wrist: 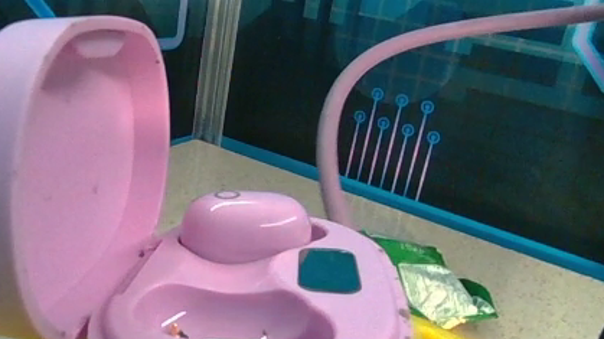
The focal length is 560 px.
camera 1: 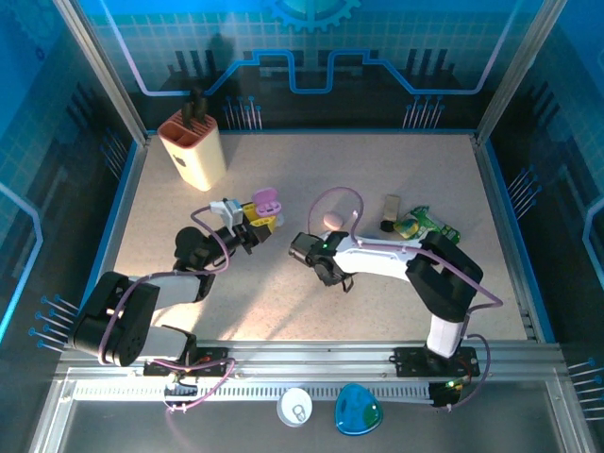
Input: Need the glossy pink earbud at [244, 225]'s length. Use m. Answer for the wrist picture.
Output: 0.021 m
